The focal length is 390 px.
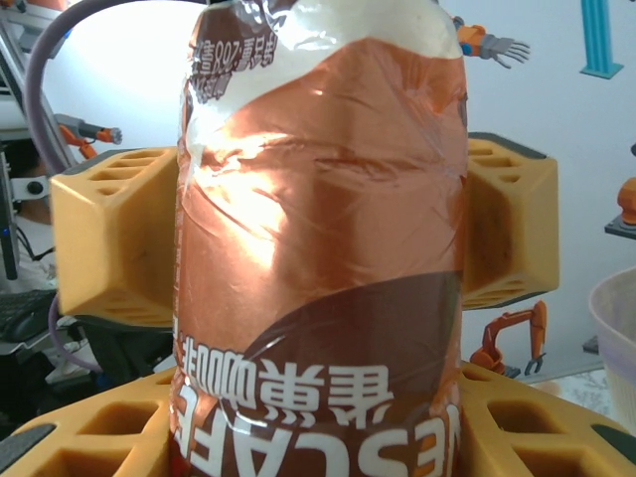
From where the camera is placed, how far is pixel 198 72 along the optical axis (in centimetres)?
6.5

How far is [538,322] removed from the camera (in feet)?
2.41

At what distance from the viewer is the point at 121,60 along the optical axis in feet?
2.07

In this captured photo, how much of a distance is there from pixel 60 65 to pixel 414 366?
2.596 feet

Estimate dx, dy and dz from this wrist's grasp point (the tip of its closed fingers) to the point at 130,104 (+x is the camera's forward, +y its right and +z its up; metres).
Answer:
(0.558, -0.316, 0.257)

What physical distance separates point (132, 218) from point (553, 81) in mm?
710

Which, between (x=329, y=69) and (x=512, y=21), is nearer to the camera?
(x=329, y=69)

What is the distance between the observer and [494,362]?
767 millimetres

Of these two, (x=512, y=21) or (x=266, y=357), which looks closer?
(x=266, y=357)

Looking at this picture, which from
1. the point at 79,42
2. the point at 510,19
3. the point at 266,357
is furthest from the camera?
the point at 79,42

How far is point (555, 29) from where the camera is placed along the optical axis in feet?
1.91

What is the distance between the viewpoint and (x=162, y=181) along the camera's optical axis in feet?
0.27

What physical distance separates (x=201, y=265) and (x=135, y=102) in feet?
2.28

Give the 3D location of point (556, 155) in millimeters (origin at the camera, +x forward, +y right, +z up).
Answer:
(640, 390, 135)

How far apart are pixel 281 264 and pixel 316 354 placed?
1.3 centimetres

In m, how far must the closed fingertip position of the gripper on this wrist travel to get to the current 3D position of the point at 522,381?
0.79

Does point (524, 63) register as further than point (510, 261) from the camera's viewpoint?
Yes

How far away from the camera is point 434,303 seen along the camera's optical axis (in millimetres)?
61

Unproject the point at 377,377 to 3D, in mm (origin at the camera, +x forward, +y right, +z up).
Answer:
(55, 8, -20)

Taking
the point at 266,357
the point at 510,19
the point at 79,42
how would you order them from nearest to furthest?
the point at 266,357
the point at 510,19
the point at 79,42

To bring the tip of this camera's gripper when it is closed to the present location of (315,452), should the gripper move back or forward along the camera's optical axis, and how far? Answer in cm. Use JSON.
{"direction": "back", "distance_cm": 4.0}

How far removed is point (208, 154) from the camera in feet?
0.20

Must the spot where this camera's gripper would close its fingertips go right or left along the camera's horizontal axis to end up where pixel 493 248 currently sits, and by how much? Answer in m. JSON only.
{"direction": "right", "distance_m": 0.034}

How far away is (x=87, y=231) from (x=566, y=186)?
74.9 centimetres

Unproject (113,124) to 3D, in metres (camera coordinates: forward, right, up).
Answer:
(0.664, -0.351, 0.193)

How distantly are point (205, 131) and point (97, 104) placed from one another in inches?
28.40

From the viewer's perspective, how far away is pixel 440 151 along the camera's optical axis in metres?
0.06
